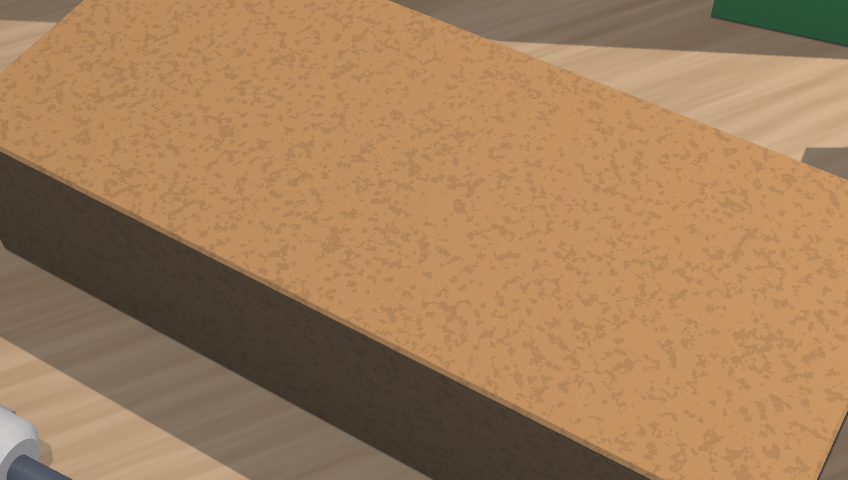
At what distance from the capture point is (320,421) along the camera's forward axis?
11.31 inches

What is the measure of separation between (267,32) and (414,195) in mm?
64

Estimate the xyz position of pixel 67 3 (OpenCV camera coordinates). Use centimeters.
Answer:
(-11.2, -7.4, 38.1)

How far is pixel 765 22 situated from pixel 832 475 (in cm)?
14.9

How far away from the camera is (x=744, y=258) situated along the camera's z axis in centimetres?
25.3

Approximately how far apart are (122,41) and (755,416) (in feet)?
0.568

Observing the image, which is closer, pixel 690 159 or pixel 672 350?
pixel 672 350

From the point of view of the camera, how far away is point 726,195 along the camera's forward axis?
26.3 cm

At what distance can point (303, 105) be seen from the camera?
0.282 meters

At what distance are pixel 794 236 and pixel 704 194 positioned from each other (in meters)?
0.021

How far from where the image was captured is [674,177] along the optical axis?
0.874 ft

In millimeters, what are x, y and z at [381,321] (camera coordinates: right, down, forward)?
(-9, 16, 245)

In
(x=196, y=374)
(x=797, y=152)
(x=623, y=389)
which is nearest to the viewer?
(x=623, y=389)

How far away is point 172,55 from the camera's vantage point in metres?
0.294

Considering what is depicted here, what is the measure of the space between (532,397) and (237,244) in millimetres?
72

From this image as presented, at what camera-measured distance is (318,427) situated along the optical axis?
11.27 inches

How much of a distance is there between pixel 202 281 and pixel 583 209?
8.5 centimetres

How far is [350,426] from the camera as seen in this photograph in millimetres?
281

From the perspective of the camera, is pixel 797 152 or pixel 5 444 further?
pixel 797 152

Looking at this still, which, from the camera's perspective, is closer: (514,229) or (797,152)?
(514,229)

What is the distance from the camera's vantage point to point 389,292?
0.817 feet

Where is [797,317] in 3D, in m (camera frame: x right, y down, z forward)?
(0.075, 0.016, 0.243)

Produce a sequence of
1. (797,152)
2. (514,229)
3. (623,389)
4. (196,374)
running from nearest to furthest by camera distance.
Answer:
(623,389), (514,229), (196,374), (797,152)
